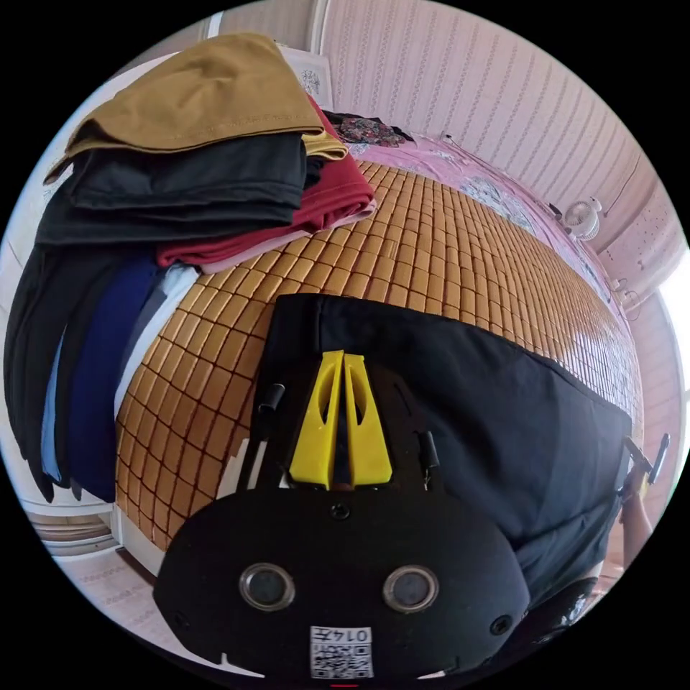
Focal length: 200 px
**Question:** Can you tell if the spot at pixel (325, 227) is more than 5.9in away from the camera? (yes/no)
**Answer:** Yes

**Question:** Can you tell if the spot at pixel (491, 465) is more than 12in away from the camera? (yes/no)
**Answer:** No

**Question:** Can you tell if the spot at pixel (416, 223) is more than 30in away from the camera? (yes/no)
**Answer:** No

**Question:** Can you tell if the spot at pixel (485, 246) is more than 20in away from the camera? (yes/no)
**Answer:** No

**Question:** Can you tell if the spot at pixel (315, 185) is more than 3in away from the camera? (yes/no)
**Answer:** Yes

**Question:** Can you tell if the spot at pixel (205, 333) is more than 3in away from the camera? (yes/no)
**Answer:** Yes

**Question:** Q: distance between the spot at pixel (315, 185) and the spot at pixel (485, 246)?
**Answer:** ~12.4in

**Question:** The spot at pixel (220, 195) — depth?
**Answer:** ~3.8in

